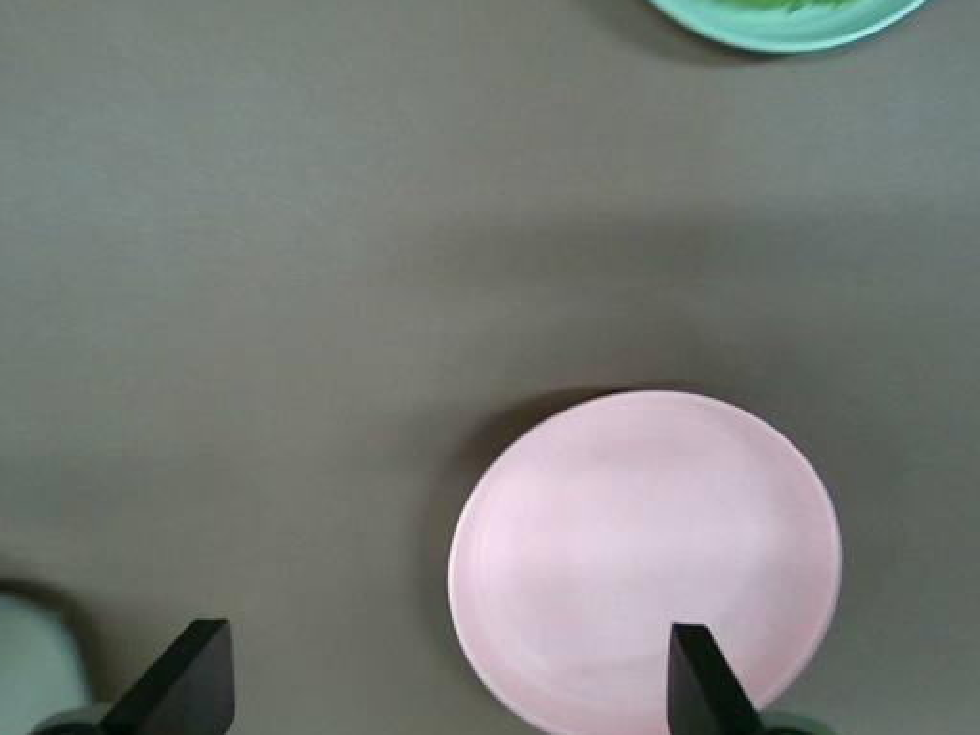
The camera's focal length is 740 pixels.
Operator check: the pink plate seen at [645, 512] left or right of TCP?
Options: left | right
right
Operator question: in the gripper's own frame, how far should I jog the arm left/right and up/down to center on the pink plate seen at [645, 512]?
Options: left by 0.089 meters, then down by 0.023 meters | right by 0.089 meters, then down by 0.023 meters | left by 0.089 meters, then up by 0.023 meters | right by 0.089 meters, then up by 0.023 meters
right by 0.089 meters, then down by 0.023 meters
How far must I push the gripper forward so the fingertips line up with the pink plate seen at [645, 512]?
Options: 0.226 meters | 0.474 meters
0.226 meters
